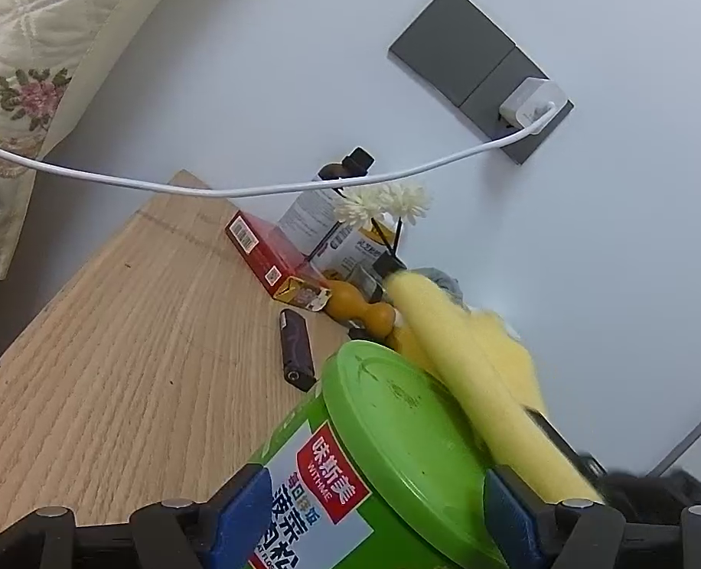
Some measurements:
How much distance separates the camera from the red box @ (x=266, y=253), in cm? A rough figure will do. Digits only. 41
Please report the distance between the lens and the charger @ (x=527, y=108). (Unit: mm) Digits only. 459
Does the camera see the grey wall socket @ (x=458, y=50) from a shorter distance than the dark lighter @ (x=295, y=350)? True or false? False.
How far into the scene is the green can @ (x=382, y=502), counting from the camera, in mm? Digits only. 137
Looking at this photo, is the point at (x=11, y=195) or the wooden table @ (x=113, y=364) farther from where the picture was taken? point at (x=11, y=195)
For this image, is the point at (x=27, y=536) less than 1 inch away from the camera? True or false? False.
